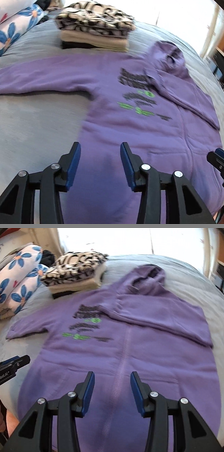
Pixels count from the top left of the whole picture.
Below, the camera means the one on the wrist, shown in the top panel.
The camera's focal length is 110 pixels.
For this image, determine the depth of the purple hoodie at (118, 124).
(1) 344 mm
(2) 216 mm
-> (2) 216 mm
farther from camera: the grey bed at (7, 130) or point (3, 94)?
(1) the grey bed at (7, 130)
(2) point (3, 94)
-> (2) point (3, 94)
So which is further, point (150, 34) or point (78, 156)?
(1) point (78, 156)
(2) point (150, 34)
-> (2) point (150, 34)
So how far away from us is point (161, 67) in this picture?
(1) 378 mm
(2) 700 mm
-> (1) 378 mm
